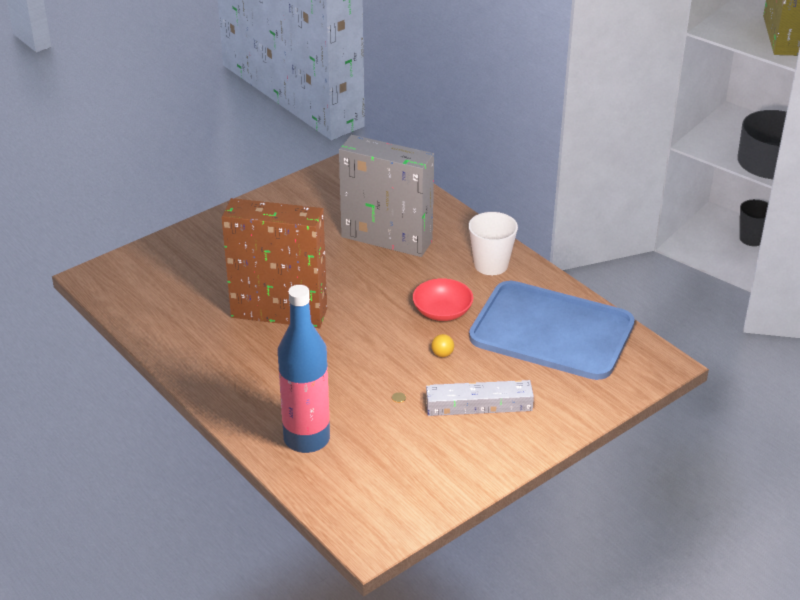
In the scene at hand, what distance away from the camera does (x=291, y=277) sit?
2444 mm

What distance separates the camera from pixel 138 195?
12.895ft

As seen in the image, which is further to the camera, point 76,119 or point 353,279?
point 76,119

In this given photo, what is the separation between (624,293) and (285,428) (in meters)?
1.552

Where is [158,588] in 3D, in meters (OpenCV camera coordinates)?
(-0.486, 0.581, 2.842)

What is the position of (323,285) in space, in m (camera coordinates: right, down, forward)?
(-0.135, -0.026, 2.489)

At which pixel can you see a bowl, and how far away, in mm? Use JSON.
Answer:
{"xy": [443, 299], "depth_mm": 2564}

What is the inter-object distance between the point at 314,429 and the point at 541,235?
1.677 meters

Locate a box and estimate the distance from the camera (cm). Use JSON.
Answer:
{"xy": [479, 398], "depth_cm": 231.4}

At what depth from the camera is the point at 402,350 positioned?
8.069ft

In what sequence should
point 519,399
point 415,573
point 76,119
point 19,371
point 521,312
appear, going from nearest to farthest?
point 519,399 → point 521,312 → point 415,573 → point 19,371 → point 76,119

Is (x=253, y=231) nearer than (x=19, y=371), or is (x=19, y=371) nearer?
(x=253, y=231)

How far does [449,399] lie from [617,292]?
137.8cm

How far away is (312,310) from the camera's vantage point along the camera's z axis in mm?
2482

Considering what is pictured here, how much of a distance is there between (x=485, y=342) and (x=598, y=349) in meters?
0.197

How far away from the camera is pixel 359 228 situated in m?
2.688

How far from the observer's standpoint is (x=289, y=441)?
226.1 centimetres

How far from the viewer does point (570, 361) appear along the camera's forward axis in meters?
2.433

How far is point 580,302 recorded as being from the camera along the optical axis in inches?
100.34
